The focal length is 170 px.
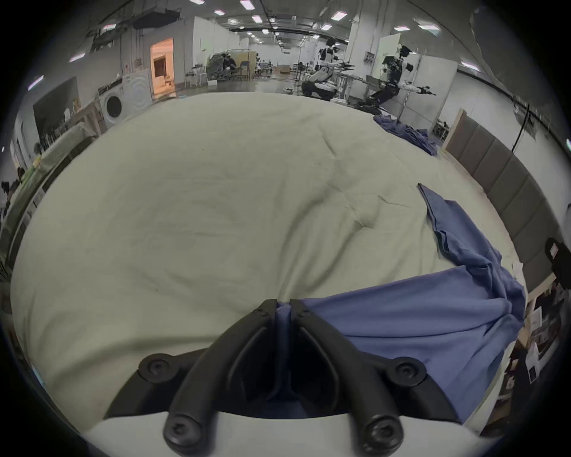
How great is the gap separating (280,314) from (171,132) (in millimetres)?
406

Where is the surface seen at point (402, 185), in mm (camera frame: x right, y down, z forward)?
(208, -78, 247)

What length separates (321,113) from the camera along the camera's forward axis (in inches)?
17.95

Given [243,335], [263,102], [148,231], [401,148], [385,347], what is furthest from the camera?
[263,102]

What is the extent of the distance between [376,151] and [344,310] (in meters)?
0.353

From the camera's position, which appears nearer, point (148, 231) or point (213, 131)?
point (148, 231)

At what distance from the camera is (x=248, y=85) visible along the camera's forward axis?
3.600 m

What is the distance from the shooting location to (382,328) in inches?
3.96

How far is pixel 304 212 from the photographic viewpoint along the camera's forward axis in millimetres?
167

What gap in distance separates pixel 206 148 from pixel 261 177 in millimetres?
123

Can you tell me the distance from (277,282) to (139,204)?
7.11 inches

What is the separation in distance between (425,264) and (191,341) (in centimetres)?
23.9

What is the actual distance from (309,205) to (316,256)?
59 millimetres

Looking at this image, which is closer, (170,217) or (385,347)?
(385,347)

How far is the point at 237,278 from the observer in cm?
11.7

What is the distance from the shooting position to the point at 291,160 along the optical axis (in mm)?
230

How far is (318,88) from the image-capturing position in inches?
107.21

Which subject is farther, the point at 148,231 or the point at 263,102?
the point at 263,102

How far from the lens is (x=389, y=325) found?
0.102m

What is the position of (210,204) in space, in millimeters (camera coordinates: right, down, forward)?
(-76, -25, 160)

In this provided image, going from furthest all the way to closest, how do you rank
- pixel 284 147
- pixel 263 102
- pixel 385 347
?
pixel 263 102 > pixel 284 147 > pixel 385 347

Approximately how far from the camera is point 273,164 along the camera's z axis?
0.708 feet

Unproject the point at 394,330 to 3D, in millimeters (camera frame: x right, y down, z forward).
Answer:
(86, 80, 99)
